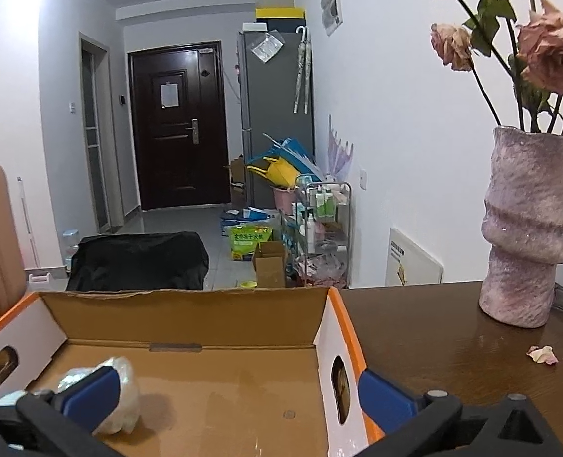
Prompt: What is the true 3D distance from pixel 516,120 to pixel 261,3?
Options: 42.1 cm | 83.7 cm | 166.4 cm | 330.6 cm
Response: 330.6 cm

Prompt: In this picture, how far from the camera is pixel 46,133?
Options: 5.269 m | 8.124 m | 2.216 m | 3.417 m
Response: 2.216 m

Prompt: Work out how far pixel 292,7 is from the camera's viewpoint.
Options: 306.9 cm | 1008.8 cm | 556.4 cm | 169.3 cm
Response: 306.9 cm

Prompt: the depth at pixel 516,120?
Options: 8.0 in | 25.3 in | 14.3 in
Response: 25.3 in

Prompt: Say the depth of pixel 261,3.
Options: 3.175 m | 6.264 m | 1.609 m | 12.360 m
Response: 3.175 m

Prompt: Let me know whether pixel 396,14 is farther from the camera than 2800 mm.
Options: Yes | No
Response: No

